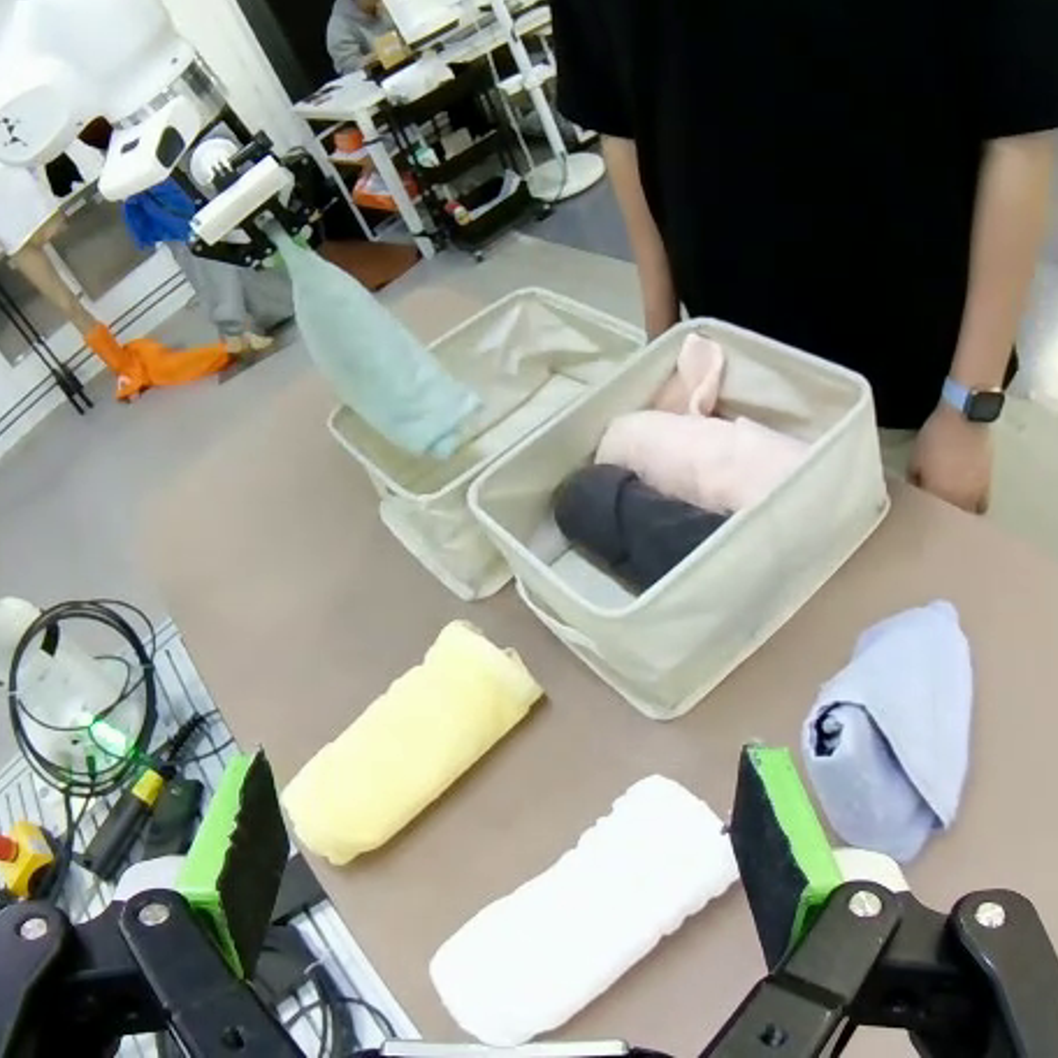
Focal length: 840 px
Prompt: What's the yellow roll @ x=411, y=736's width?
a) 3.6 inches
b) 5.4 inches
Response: a)

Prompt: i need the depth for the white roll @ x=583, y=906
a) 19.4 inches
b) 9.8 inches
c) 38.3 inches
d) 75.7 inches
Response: a)

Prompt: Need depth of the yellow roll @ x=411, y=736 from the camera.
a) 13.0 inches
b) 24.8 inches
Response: b)

